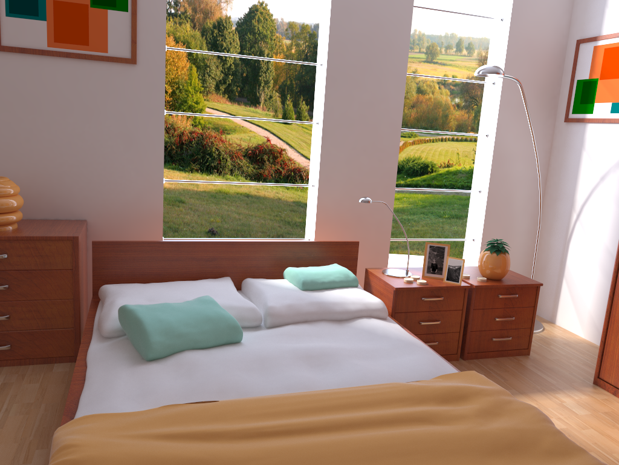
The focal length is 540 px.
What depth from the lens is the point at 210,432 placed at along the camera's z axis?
147cm

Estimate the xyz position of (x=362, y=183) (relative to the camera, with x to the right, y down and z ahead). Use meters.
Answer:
(0.32, -0.30, 3.28)

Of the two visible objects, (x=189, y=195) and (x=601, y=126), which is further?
(x=189, y=195)

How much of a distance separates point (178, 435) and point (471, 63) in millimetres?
4721

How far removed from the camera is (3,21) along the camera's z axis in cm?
255

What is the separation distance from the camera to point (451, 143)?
210 inches

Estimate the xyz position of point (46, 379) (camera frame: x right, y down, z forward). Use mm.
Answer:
(-1174, 657, 2391)

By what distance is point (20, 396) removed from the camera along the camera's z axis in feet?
7.34

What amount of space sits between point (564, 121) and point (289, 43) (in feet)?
8.54

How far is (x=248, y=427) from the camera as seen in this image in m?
1.50

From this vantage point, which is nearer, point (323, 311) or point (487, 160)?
point (323, 311)

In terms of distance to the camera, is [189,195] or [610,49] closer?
[610,49]

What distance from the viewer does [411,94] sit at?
206 inches

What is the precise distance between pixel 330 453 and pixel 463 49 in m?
4.63

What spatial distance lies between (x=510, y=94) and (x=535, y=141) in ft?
1.25

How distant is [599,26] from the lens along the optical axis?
10.8 ft

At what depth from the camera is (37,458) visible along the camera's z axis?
72.9 inches

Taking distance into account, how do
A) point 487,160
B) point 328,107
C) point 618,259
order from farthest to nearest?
point 487,160 > point 328,107 > point 618,259

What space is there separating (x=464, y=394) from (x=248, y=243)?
57.9 inches

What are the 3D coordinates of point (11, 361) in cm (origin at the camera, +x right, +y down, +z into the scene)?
(-138, 60, 249)

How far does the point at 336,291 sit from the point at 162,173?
3.77 ft

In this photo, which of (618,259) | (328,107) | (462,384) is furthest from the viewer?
(328,107)

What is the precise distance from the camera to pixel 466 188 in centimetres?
540
